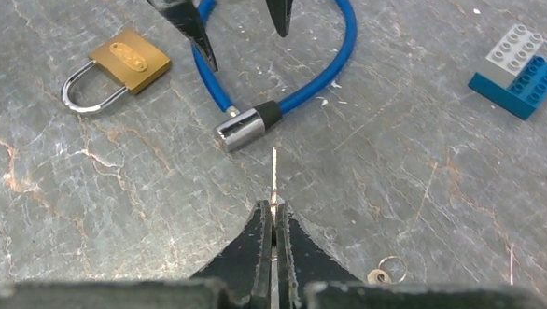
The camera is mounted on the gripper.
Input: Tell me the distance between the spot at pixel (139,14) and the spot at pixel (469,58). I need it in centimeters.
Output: 35.7 cm
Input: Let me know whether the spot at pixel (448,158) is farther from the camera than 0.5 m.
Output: nope
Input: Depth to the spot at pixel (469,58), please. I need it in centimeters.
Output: 42.0 cm
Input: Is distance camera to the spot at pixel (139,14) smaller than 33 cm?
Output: nope
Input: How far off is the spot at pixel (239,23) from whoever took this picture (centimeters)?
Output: 44.1 cm
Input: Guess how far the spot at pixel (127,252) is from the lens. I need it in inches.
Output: 12.4 in
